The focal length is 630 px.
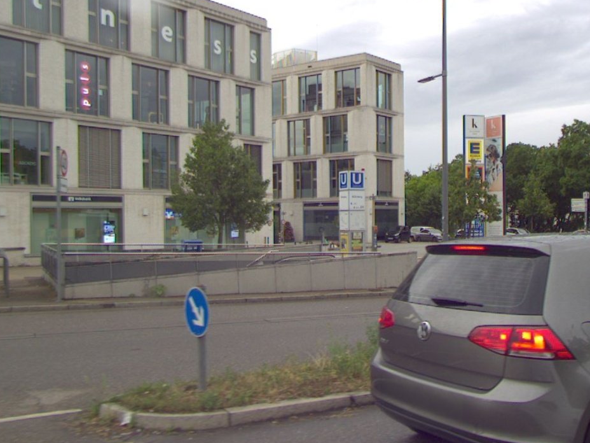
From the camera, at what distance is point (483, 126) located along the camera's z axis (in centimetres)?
4744

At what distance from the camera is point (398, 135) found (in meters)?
60.2

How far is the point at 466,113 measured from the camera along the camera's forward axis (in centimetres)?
4638

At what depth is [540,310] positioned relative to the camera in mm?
4326

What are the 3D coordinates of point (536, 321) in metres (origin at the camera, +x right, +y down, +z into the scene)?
(1.70, 0.67, 4.30)

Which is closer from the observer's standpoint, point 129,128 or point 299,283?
point 299,283

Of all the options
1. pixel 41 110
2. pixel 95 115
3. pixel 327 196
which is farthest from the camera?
pixel 327 196

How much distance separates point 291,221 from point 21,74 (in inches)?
1246

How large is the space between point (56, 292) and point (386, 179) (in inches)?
1874

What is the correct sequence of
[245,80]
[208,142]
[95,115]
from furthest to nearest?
[245,80] > [95,115] > [208,142]

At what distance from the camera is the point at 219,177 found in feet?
99.9

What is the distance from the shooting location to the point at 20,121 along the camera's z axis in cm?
3473

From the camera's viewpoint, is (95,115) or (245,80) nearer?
(95,115)

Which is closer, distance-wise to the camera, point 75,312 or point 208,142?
point 75,312

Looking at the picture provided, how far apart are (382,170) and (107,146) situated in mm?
29051

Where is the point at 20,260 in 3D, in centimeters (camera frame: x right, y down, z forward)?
(-1004, 136, 2366)

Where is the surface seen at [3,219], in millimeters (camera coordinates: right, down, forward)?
(-14694, -124, 32586)

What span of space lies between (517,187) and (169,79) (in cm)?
5246

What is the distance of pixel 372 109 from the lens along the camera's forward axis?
2249 inches

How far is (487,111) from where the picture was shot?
155ft

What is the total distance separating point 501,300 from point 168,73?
3949 centimetres

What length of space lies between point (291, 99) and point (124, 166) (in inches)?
1032

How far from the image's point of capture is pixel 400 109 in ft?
198
